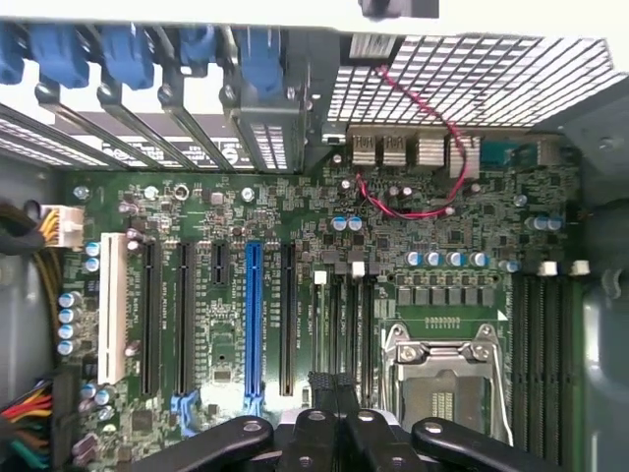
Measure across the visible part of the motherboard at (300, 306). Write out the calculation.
Actual size ≈ 31.3 cm
Endpoints: (64, 311), (576, 302)
Size in the image = √((576 − 64)² + (311 − 302)²) = 512 px
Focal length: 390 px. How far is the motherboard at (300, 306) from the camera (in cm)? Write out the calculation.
Depth = focal length × actual size ÷ size in the image = 390 × 31.3 ÷ 512 = 23.8 cm
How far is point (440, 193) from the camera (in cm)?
24.4
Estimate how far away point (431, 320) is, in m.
0.24
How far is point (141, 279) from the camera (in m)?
0.23
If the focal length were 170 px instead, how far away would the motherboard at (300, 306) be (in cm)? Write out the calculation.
Depth = focal length × actual size ÷ size in the image = 170 × 31.3 ÷ 512 = 10.4 cm
